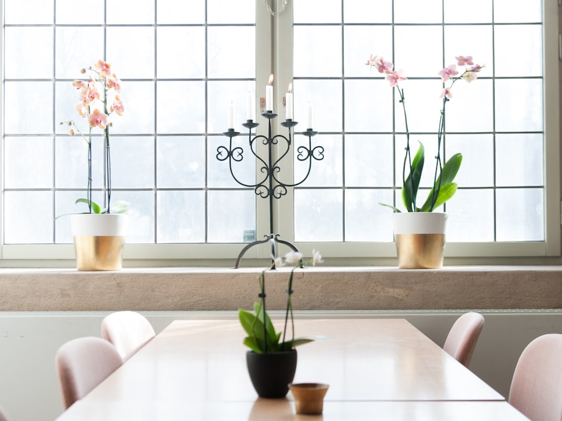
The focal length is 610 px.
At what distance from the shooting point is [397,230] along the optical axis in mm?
2932

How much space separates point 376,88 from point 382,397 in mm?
2167

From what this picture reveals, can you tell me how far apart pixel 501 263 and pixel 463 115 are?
2.68 ft

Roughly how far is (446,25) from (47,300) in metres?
2.48

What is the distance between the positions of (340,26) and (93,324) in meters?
1.99

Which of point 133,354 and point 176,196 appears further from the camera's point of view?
point 176,196

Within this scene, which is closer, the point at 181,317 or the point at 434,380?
the point at 434,380

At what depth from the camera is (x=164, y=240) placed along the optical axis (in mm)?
3226

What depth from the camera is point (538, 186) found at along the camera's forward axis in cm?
323

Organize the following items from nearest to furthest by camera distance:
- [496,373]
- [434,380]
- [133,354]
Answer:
[434,380] → [133,354] → [496,373]

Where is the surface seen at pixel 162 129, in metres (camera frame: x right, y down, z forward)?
(-0.64, -0.44, 3.25)

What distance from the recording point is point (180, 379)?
1.62 metres

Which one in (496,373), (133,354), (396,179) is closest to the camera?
(133,354)

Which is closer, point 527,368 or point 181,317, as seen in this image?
point 527,368

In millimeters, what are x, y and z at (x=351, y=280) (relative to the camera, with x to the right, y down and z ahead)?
(327, 326, 2820)

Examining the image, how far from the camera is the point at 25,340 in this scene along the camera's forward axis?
2.75m

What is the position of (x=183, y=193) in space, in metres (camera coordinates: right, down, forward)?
(-0.52, -0.09, 3.23)

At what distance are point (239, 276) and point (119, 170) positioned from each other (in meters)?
0.95

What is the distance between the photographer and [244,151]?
10.6 ft

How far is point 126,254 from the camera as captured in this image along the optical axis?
3181 mm

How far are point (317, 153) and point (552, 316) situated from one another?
139 centimetres

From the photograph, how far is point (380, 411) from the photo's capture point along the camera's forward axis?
51.9 inches

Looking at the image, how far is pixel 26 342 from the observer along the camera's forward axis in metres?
2.75
